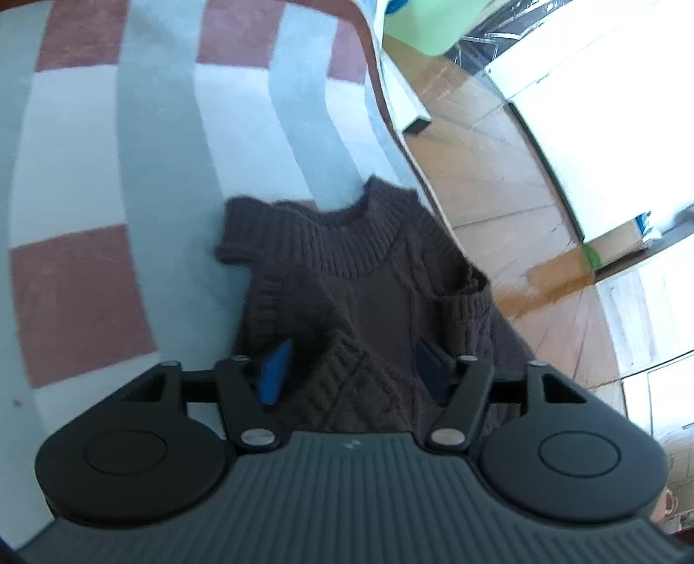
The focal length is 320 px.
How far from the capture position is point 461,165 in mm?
462

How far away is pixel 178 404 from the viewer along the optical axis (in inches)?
2.85

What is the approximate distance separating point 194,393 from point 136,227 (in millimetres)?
102

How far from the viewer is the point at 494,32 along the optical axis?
1.541 metres

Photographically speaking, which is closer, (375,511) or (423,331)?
(375,511)

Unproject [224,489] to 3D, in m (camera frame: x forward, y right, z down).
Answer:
(0.047, -0.023, 0.038)

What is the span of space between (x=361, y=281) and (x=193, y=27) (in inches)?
9.64

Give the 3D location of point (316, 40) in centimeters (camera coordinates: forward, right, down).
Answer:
(24.0, -3.2, -22.6)

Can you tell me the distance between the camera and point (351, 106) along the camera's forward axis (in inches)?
11.14

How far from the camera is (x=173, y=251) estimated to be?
14.9cm

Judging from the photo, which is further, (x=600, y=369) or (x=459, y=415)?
(x=600, y=369)

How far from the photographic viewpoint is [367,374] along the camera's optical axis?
0.159 meters

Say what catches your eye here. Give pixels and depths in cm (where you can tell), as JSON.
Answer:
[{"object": "cardboard box", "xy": [616, 243], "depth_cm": 102.6}, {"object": "dark brown cable-knit sweater", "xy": [368, 277]}, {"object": "checked blanket", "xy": [130, 174], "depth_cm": 14.4}]

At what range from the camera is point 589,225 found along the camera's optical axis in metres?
1.115

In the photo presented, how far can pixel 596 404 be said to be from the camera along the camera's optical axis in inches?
2.45

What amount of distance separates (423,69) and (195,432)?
0.757m

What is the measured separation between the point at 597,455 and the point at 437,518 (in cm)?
3.9
